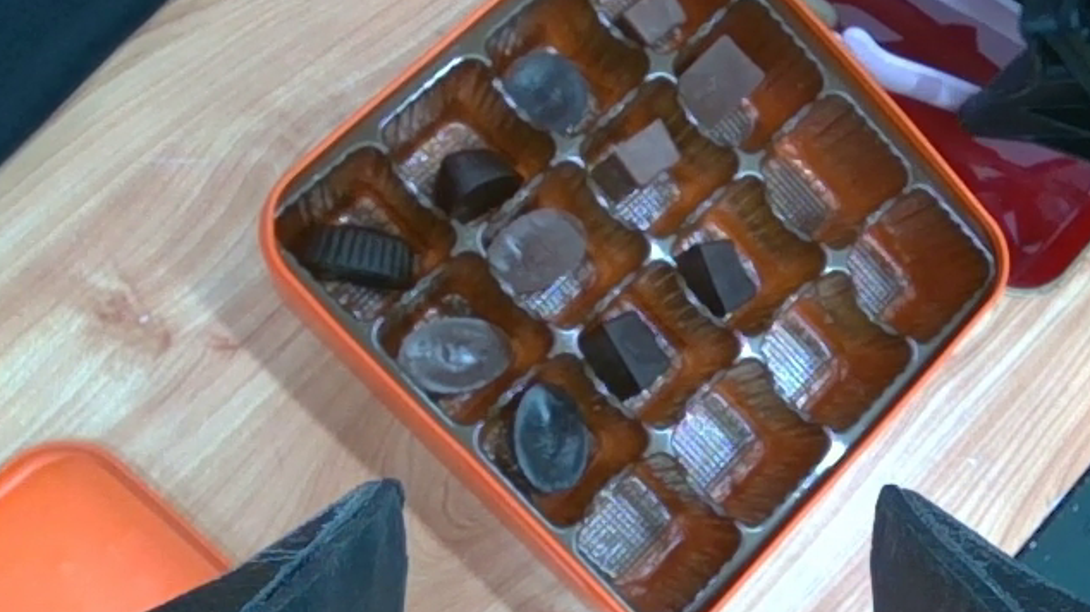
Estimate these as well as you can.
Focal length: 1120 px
- For the log: distance between the orange lid seen at 57,552 and the orange box seen at 807,183?
A. 16.8cm B. 27.4cm
- B.
- What would you say the width of the orange box seen at 807,183 is?
A. 18.1cm B. 34.4cm
- A.
